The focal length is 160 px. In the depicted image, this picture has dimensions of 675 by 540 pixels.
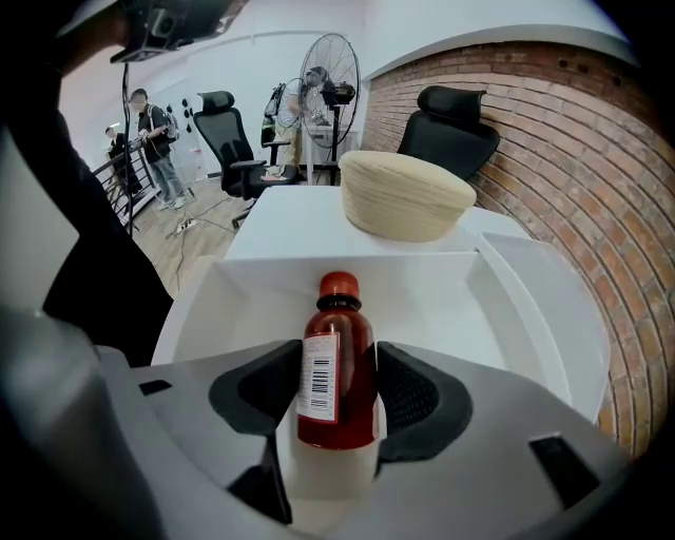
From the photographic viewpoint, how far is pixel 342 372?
0.249ft

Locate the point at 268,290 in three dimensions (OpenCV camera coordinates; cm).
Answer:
(-6.1, 2.1, 13.1)

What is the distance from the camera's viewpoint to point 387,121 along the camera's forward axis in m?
1.205

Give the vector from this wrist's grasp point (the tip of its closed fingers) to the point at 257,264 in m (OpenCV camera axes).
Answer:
(-0.054, -0.055, 0.007)

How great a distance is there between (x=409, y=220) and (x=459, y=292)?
112 mm

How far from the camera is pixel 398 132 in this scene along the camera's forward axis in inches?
42.58

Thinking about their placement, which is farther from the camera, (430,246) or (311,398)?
(430,246)

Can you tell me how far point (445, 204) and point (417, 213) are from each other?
42 mm

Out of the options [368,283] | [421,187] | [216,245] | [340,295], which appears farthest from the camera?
[216,245]

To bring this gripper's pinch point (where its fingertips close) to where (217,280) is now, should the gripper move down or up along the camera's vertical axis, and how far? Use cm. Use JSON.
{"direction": "up", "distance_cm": 4.3}

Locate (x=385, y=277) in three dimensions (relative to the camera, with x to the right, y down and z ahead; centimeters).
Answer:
(3.9, 1.0, 13.1)

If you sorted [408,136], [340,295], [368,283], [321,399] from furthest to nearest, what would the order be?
[408,136] → [368,283] → [340,295] → [321,399]

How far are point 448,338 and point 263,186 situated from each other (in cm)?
125.2

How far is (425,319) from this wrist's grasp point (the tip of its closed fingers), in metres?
0.091

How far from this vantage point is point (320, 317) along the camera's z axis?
97 millimetres

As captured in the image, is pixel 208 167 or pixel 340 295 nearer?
pixel 340 295

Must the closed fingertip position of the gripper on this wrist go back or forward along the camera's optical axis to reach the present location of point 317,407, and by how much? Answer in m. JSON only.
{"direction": "back", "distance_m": 0.040}

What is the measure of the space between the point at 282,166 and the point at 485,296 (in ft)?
5.080

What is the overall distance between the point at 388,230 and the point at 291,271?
0.510ft

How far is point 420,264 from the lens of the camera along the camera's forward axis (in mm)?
124

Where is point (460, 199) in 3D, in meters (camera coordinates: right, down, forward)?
(0.164, -0.090, 0.178)

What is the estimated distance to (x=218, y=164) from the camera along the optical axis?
211.0 centimetres

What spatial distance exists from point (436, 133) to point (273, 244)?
857 millimetres

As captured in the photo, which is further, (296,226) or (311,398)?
(296,226)

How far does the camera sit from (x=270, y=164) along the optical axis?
1.277 meters

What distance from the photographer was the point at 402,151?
2.388 feet

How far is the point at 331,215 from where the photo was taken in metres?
0.254
